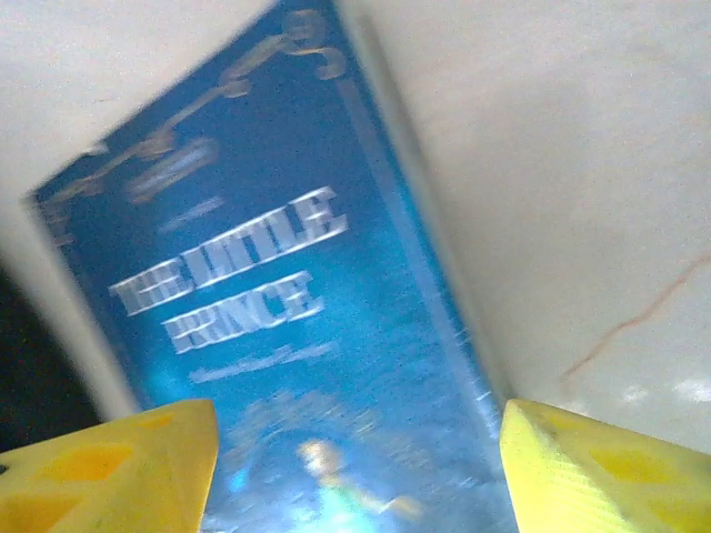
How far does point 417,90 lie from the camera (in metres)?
0.117

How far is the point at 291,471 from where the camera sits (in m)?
0.152

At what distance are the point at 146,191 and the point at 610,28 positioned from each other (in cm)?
13.7

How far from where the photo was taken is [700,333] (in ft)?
0.360

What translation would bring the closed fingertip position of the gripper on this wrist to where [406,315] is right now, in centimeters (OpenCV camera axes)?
(1.3, -2.0, 2.4)

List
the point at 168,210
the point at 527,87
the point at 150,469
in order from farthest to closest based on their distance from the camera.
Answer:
the point at 168,210 > the point at 527,87 > the point at 150,469

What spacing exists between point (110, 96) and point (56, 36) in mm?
29

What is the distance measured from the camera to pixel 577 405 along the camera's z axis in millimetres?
125

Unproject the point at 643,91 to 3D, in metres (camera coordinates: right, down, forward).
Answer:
(0.068, -0.041, 0.101)

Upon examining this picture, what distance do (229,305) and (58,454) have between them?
0.244 ft

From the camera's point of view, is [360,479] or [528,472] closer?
[528,472]

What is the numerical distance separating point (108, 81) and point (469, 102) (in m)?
0.124

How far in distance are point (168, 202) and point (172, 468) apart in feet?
0.292

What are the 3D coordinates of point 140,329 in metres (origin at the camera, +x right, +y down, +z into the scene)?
(-0.080, 0.024, 0.163)

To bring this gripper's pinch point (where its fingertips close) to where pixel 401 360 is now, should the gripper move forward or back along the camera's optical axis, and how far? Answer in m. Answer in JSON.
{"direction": "forward", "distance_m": 0.028}

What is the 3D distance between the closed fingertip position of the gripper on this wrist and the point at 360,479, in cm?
5.8

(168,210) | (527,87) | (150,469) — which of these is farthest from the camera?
(168,210)

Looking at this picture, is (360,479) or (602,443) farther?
(360,479)

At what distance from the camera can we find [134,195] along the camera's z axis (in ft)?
0.471

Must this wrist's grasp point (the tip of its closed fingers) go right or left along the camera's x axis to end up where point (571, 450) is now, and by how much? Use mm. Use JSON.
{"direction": "right", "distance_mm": 34}

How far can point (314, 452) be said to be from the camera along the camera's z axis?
0.144 metres

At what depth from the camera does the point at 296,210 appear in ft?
0.393

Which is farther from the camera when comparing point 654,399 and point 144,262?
point 144,262

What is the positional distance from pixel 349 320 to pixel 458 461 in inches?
2.04

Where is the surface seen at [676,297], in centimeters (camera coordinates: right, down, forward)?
(8.2, 0.8, 10.9)

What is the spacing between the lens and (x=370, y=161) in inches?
4.24

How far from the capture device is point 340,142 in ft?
0.355
